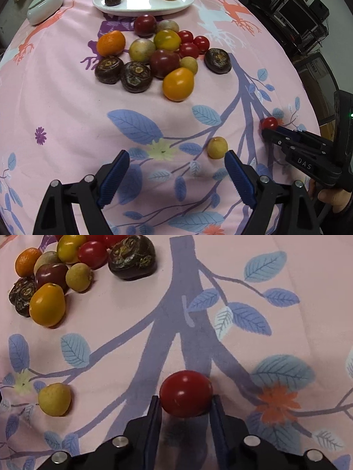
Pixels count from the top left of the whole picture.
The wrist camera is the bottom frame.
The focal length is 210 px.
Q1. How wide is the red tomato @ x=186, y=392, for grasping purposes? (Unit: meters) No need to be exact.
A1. I'd put it at 0.03 m.

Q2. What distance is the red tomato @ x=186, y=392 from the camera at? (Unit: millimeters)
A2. I'd say 112 mm.

